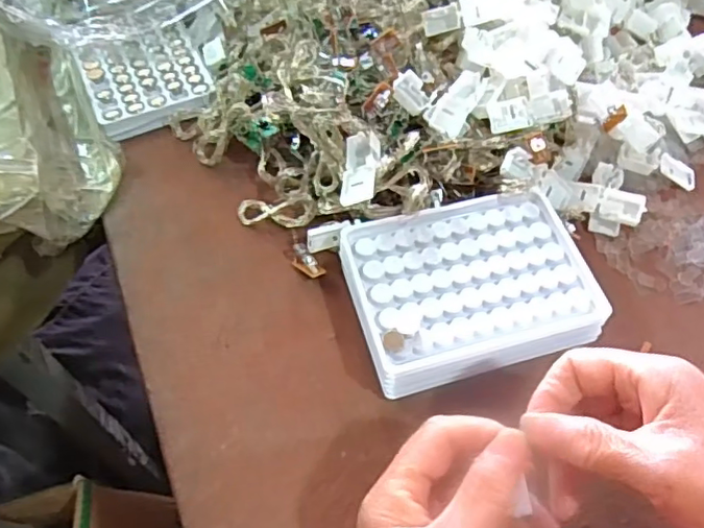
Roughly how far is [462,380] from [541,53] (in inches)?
9.37

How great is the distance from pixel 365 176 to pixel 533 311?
121mm

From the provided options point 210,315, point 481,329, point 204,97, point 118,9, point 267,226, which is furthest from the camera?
point 118,9

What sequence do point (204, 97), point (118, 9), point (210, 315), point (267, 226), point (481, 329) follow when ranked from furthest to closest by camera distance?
point (118, 9)
point (204, 97)
point (267, 226)
point (210, 315)
point (481, 329)

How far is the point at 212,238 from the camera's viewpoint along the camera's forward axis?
1.297 feet

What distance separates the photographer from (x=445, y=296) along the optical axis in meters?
0.34

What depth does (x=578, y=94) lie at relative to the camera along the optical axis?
42.6 centimetres

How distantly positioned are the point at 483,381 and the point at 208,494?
154mm

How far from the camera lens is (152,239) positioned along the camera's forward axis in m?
0.39

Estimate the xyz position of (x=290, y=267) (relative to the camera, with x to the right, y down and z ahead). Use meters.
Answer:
(-0.038, 0.002, 0.384)

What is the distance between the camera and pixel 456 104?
39.2 cm

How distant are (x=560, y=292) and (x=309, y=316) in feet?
0.48

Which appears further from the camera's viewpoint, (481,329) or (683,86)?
(683,86)

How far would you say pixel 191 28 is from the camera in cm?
49.7

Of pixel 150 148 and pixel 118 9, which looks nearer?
pixel 150 148

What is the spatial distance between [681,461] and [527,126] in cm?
23.4

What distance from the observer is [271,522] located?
0.999 ft

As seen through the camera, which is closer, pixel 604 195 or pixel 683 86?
pixel 604 195

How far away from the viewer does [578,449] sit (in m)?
0.24

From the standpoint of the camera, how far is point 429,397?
1.115 ft

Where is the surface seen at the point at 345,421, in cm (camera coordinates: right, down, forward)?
(-0.3, 8.4, 33.1)

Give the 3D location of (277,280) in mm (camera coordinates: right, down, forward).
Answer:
(-45, 10, 379)

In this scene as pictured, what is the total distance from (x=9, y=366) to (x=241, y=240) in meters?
0.27
